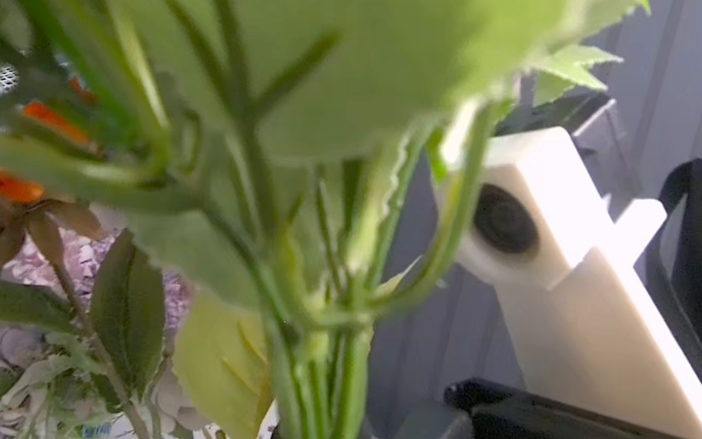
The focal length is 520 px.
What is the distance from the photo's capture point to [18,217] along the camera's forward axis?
6.99 inches

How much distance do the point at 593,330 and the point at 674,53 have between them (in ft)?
1.972

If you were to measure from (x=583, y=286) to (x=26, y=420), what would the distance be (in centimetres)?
26.0

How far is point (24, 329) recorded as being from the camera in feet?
0.858

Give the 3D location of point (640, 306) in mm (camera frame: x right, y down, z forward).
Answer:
(70, 18, 135)

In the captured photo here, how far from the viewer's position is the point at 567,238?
4.98 inches

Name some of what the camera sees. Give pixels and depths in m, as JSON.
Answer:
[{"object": "stems", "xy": [326, 394], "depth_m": 0.074}]

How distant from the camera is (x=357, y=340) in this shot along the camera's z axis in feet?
0.250

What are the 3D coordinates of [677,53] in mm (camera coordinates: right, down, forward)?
(380, -185, 606)

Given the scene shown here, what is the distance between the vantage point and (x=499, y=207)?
132mm

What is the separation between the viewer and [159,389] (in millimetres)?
290

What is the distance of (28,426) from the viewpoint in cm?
25.9

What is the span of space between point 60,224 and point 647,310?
0.192 m

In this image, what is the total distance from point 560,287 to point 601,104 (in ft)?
0.145

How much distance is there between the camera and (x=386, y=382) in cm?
85.3

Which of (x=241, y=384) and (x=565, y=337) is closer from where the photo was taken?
(x=565, y=337)
